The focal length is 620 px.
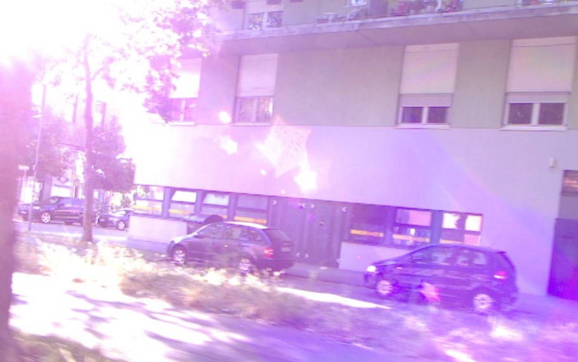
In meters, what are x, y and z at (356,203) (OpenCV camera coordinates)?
(2.49, 0.82, 22.75)

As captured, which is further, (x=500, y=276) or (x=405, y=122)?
(x=405, y=122)

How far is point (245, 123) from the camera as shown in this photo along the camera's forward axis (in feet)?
86.3

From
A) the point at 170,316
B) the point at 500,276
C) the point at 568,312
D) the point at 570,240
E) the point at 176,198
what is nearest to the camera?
the point at 170,316

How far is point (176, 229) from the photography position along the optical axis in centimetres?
2771

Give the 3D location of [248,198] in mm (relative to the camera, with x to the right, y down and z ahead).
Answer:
(-1606, 694, 25658)

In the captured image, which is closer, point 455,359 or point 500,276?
point 455,359

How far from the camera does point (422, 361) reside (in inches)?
251

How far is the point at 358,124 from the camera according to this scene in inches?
905

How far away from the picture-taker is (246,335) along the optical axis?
6.86 meters

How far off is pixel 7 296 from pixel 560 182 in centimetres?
1767

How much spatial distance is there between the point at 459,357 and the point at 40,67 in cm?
483

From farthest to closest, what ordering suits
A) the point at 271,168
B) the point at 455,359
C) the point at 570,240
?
the point at 271,168
the point at 570,240
the point at 455,359

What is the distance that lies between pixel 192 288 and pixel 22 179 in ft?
21.1

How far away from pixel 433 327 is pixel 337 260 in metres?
14.5

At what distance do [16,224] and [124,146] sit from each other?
42.5 m

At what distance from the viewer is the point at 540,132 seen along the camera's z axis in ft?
62.9

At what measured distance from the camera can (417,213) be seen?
21.2m

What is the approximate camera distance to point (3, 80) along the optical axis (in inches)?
156

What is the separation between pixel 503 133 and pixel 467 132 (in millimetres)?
1204

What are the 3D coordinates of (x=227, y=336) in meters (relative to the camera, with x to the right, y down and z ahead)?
(-0.66, 1.62, 6.70)

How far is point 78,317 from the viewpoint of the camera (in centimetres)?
694

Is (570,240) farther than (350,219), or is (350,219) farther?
(350,219)
